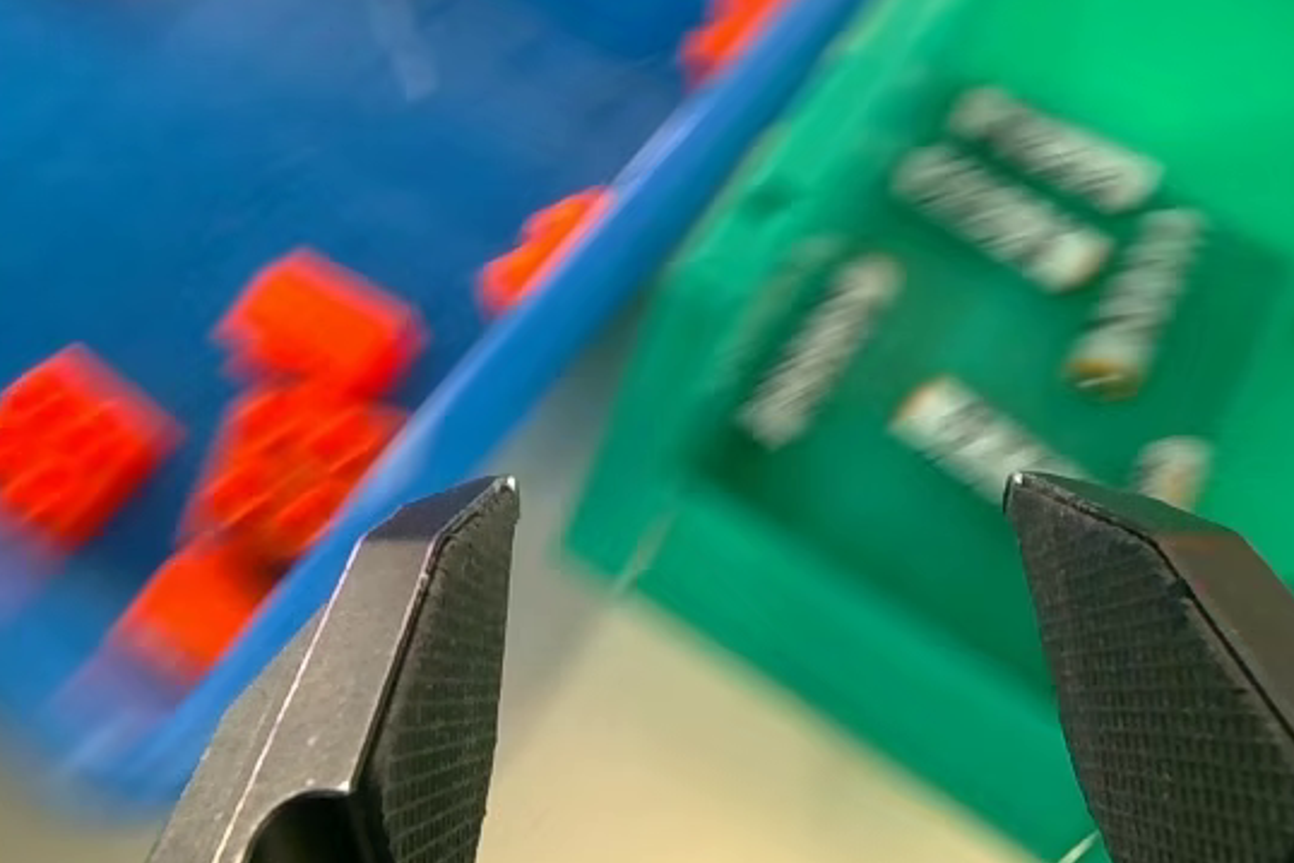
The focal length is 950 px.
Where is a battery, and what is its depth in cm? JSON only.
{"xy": [1047, 147], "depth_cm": 25.0}
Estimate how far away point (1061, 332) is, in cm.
23.7
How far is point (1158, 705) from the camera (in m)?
0.072
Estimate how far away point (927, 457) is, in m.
0.222
